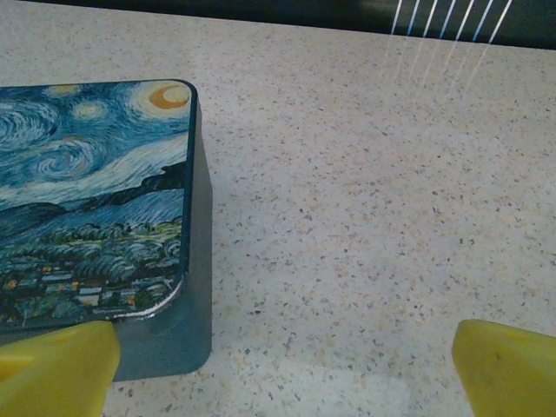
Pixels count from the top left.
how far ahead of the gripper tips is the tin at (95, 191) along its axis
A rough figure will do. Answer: 0.05 meters along the approach axis.
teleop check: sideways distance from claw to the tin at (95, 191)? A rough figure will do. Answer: Something like 0.07 meters to the left.
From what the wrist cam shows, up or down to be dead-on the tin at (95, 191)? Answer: Camera frame says up.
